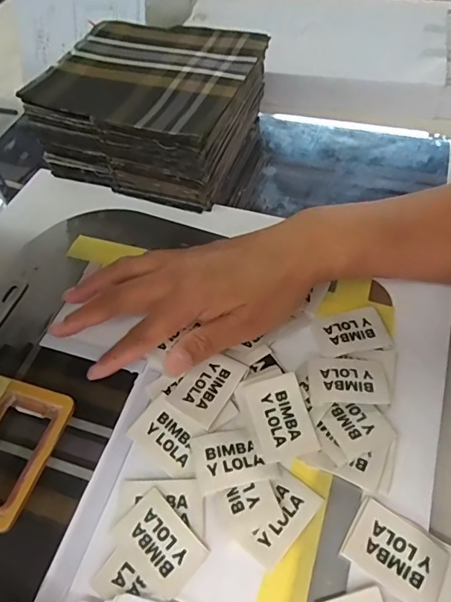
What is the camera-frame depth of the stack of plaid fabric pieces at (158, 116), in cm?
42.5
